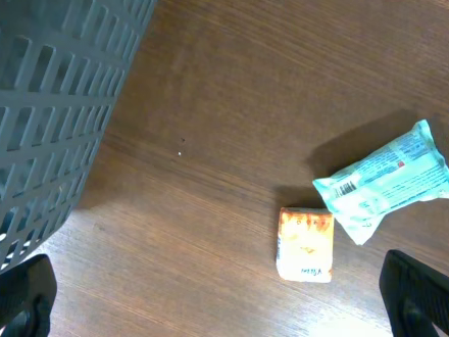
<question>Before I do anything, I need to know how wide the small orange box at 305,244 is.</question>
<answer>5.8 cm.</answer>
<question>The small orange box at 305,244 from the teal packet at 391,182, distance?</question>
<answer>10.5 cm.</answer>
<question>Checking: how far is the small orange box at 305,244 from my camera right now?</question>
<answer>34.5 cm.</answer>
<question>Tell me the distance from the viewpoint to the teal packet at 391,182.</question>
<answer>31.7 cm.</answer>
